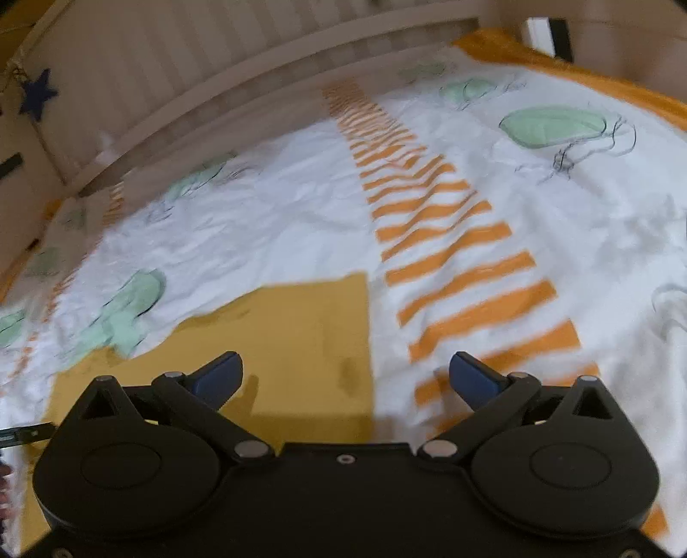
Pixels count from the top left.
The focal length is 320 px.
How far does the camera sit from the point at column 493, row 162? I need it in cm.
28
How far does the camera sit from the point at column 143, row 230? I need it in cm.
60
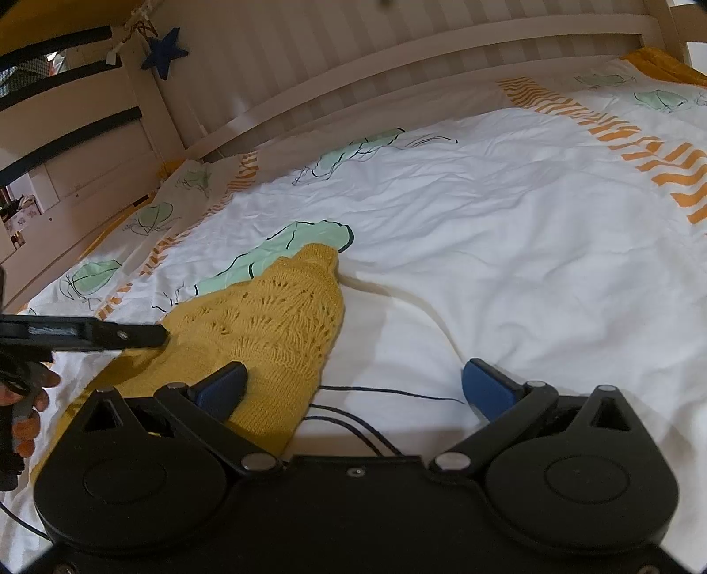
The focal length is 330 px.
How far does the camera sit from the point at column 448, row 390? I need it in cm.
12
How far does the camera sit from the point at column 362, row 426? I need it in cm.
12
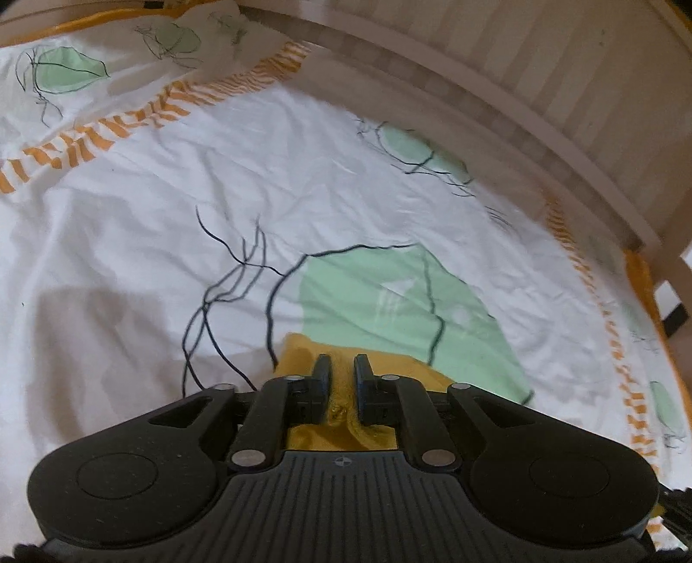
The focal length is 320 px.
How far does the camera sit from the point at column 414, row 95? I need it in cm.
79
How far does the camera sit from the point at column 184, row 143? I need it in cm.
31
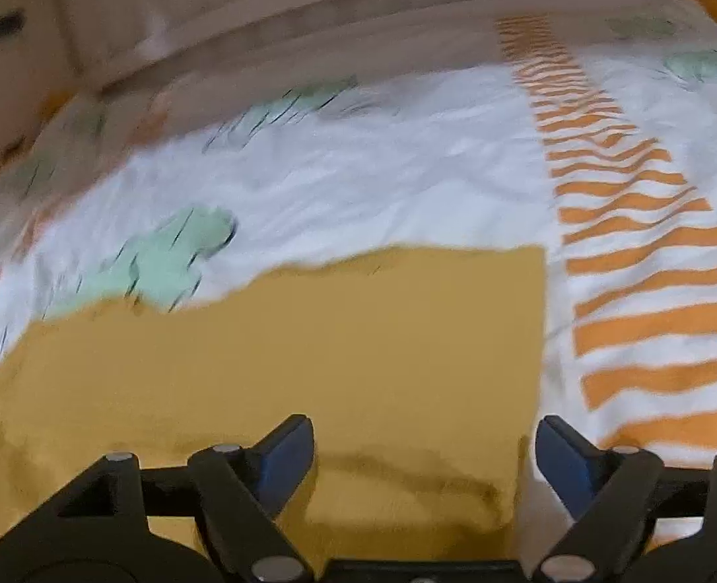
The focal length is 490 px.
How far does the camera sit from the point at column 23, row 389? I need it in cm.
32
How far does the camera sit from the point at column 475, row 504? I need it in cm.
15
